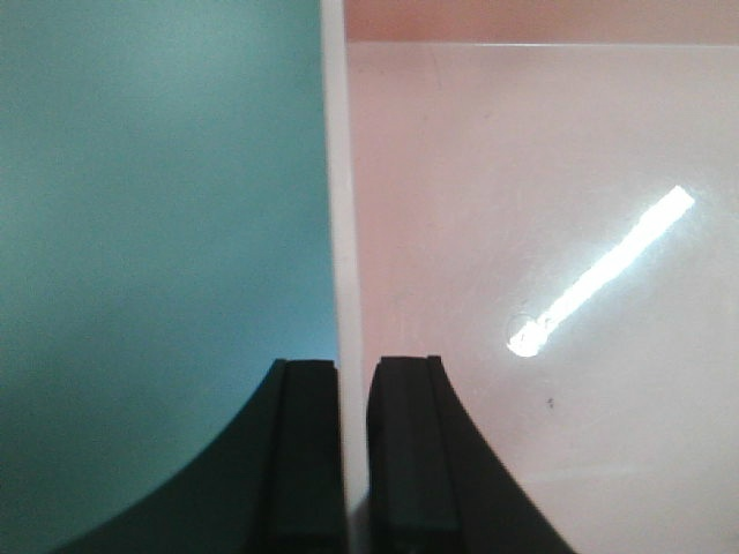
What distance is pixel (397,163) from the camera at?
Its depth is about 7.4 inches.
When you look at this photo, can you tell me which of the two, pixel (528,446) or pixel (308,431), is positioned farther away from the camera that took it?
The more distant is pixel (528,446).
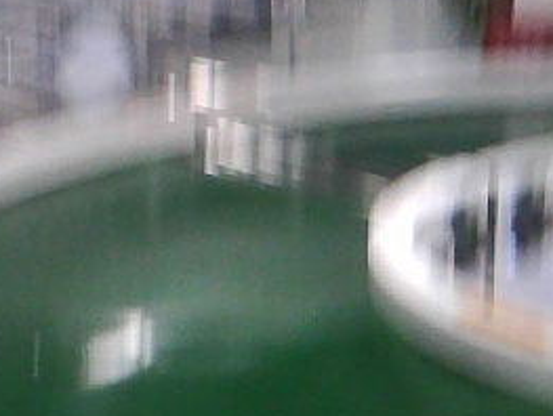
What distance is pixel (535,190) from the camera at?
Its depth is about 45.4 inches.
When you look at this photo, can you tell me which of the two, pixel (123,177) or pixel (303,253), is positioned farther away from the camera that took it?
The more distant is pixel (123,177).
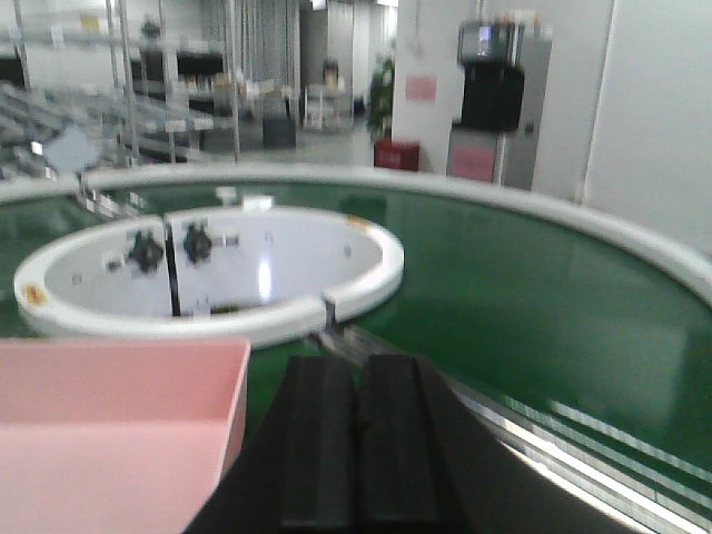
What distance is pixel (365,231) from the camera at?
Its depth is about 43.7 inches.
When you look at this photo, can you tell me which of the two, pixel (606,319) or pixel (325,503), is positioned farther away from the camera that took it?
The more distant is pixel (606,319).
